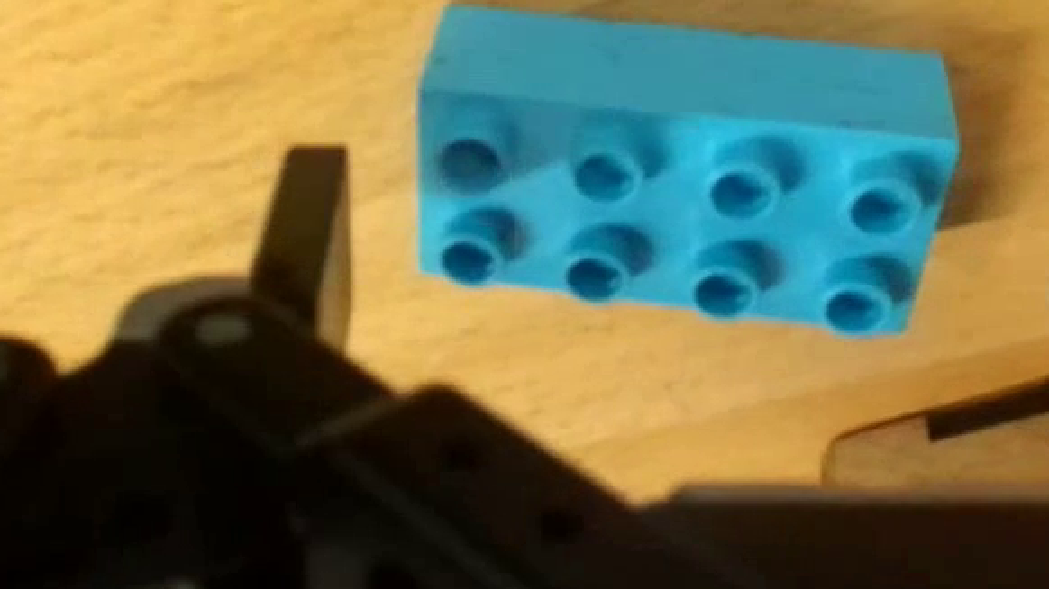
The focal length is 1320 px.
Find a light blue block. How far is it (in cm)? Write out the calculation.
Position in the image: (689, 168)
Endpoints: (418, 145), (942, 199)
Size in pixels = √((942 − 418)² + (199 − 145)²) = 527 px
Physical size ≈ 6.5 cm
Depth = focal length × physical size / size in pixels = 1320 × 6.5 / 527 = 16.3 cm
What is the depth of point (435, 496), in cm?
8.5
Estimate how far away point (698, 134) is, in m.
0.16
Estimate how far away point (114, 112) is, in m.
0.20
